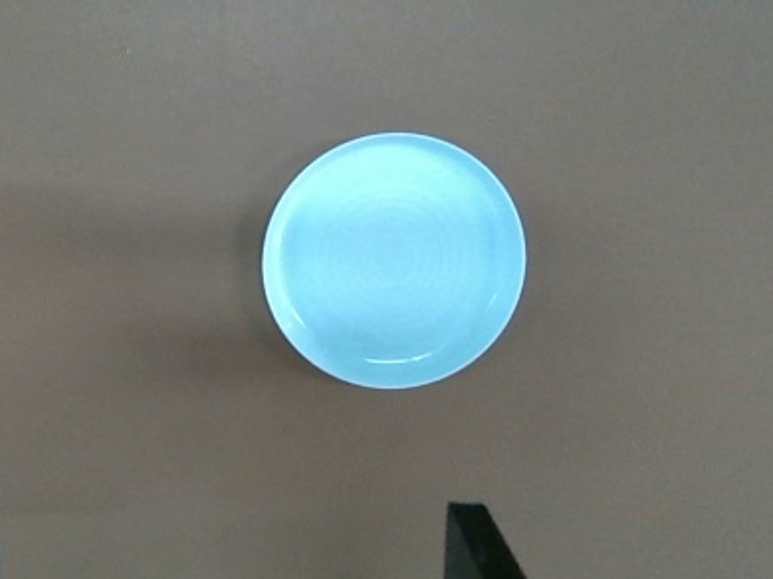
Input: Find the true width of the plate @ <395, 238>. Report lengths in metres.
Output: about 0.183 meters
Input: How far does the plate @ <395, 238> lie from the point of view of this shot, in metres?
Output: about 0.548 meters
